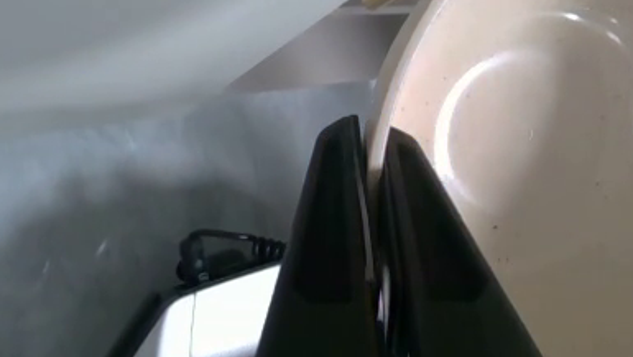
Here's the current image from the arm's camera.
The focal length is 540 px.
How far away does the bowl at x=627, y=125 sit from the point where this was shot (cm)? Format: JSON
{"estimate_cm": 16.4}
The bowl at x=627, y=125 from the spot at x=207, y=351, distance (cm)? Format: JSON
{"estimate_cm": 45.9}
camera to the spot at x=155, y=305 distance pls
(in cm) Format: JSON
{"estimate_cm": 52.7}
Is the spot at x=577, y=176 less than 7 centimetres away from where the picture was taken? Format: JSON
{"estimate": false}
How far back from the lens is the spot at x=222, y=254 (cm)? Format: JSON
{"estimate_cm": 58.2}
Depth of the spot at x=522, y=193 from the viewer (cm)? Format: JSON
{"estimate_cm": 16.7}
